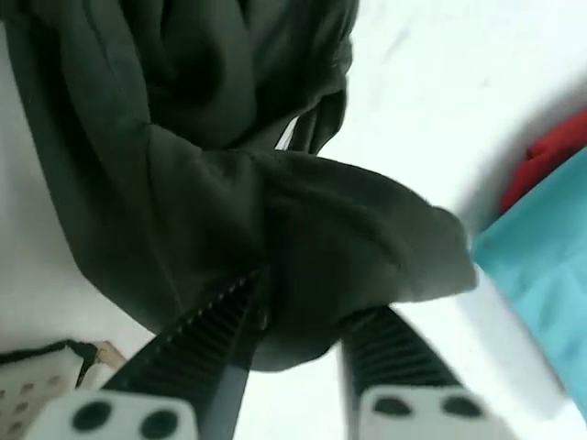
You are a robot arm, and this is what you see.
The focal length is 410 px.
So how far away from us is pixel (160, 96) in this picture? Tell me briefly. Close to 17.3 cm.
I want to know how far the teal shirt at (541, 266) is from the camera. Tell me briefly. It's 19.4 cm away.
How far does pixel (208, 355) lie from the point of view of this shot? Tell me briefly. Maybe 9.2 cm.
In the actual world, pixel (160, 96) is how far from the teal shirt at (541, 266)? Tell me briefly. 18.7 cm or so.
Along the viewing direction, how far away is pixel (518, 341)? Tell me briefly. I'd say 24.8 cm.
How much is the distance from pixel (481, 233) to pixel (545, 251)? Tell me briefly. That's roughly 3.0 cm.
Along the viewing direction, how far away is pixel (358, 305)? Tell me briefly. I'd say 10.8 cm.
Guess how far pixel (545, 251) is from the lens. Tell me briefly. About 19.3 cm from the camera.
